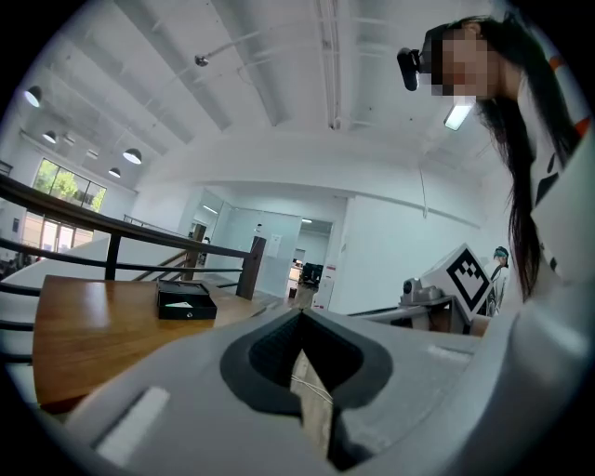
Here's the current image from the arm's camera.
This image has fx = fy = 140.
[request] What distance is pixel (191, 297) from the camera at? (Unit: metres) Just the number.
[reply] 0.53
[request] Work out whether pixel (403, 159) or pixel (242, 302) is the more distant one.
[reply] pixel (403, 159)
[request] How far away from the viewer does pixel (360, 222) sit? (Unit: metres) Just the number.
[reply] 1.74
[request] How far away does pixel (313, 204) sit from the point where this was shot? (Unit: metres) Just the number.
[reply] 3.74
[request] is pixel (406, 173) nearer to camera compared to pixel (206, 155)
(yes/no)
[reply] Yes.
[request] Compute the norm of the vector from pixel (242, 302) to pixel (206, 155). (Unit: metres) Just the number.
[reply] 3.45
